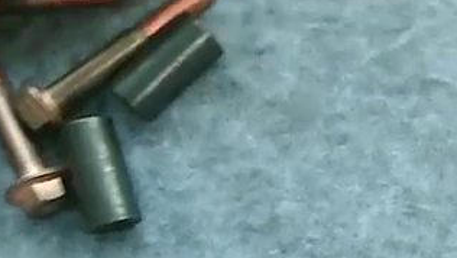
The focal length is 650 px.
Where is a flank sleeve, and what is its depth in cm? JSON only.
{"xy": [99, 174], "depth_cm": 19.9}
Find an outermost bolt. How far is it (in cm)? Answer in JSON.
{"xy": [114, 58], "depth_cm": 20.9}
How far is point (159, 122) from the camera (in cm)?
21.4
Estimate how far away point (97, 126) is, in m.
0.203
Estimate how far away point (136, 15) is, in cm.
22.2
